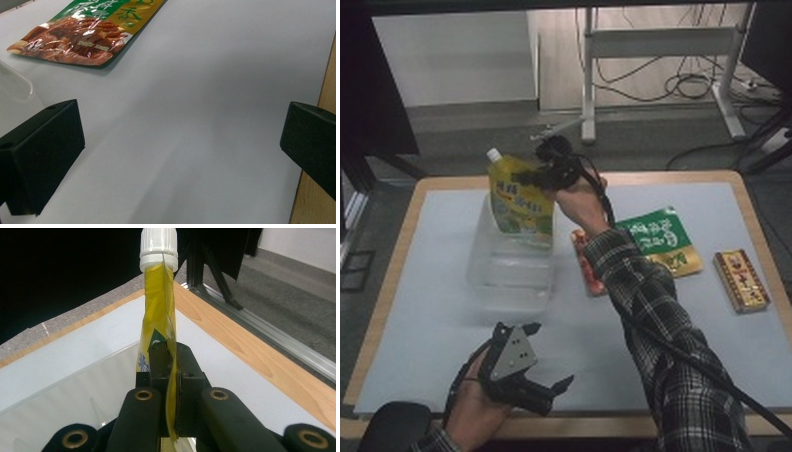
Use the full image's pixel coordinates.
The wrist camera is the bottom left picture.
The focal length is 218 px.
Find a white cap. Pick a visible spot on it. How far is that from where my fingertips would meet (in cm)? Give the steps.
Where the fingertips would meet: at (165, 360), depth ≈ 11.2 cm
White cap: at (159, 245), depth ≈ 11.2 cm
Ahead = object depth - fingertip depth = 11.2 - 11.2 = 0.0 cm
Right of the fingertips ≈ -0.3 cm
Down from the fingertips ≈ -5.9 cm
Straight-line distance = √(ahead² + right² + down²) = √(0.0² + (-0.3)² + (-5.9)²) = 5.9 cm
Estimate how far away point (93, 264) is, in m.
1.161
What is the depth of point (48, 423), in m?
0.215
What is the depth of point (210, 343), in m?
0.317
